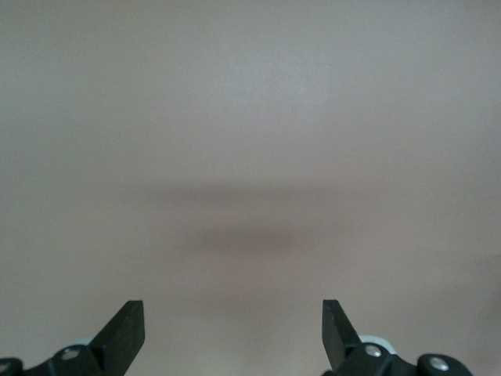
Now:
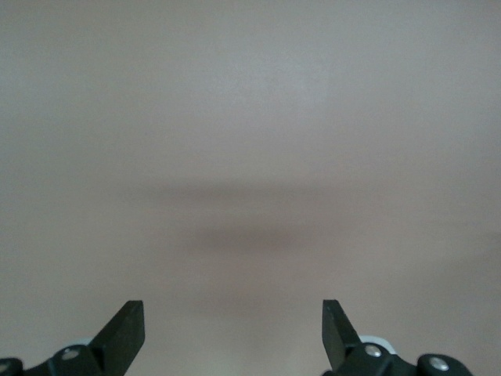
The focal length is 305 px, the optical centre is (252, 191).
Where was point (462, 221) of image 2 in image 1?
[462, 223]
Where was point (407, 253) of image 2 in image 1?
[407, 255]
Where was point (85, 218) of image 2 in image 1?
[86, 219]
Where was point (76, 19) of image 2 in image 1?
[78, 20]
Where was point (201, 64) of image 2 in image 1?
[202, 66]
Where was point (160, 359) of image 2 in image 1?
[159, 360]
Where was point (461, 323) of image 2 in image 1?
[461, 326]
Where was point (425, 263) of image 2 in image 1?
[425, 265]
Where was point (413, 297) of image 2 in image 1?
[413, 299]
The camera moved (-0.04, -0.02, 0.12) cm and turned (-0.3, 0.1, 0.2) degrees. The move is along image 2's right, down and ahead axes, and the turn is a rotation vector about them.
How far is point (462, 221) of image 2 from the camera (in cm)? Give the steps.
In image 1: (462, 223)
Lens distortion: small
Without the rotation = (462, 223) rotated by (0.3, -0.1, -0.2) degrees = (461, 221)
Parallax in x = 461 − 462 = -1 px, too small to triangulate
Depth ≈ 56.7 cm
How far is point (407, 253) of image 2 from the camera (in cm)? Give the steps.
In image 1: (407, 255)
Lens distortion: small
Without the rotation = (407, 255) rotated by (0.3, -0.1, -0.2) degrees = (406, 253)
Parallax in x = 406 − 407 = -1 px, too small to triangulate
Depth ≈ 58.3 cm
